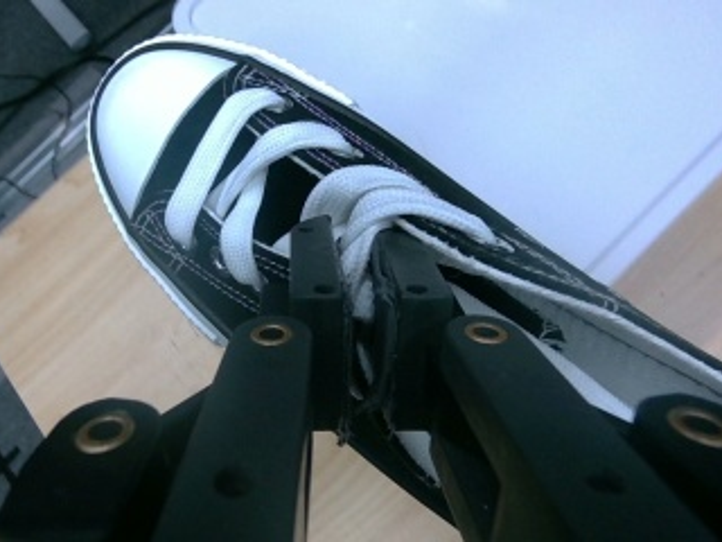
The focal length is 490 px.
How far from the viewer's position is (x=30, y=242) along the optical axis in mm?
429

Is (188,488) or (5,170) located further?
(5,170)

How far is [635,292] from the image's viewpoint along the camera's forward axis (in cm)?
37.0

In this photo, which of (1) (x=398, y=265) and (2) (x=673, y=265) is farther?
(2) (x=673, y=265)

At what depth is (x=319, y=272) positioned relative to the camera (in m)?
0.09

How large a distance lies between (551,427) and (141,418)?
0.05 metres

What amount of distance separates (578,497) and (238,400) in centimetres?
4.0

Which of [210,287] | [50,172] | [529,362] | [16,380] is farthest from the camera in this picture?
[50,172]

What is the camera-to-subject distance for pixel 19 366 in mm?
401

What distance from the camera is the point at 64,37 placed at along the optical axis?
1316mm

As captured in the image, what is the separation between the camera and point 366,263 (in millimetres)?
111

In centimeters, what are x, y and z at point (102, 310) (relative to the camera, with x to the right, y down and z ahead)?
(-22.5, 3.4, 40.6)

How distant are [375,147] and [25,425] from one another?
4.200 ft

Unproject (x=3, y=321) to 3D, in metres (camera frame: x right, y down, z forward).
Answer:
(-0.324, 0.046, 0.413)

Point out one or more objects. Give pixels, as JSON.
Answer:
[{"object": "white toe cap", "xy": [165, 111]}]

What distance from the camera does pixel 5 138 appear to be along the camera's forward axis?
4.156ft

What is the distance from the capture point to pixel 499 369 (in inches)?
2.80

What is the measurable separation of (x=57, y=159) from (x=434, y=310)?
1434 millimetres
